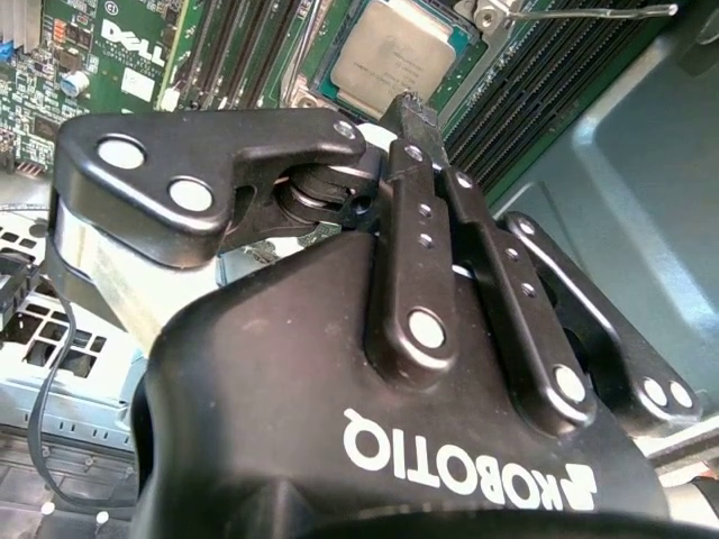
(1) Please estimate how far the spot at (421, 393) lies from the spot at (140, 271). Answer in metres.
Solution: around 0.047 metres
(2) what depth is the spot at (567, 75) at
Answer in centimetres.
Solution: around 19.4 centimetres
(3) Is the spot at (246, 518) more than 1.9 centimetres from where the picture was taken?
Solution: yep
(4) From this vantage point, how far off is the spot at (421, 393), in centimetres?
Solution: around 6.2 centimetres
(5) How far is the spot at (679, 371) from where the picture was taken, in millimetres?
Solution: around 132 millimetres
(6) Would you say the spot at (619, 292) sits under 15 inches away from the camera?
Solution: yep
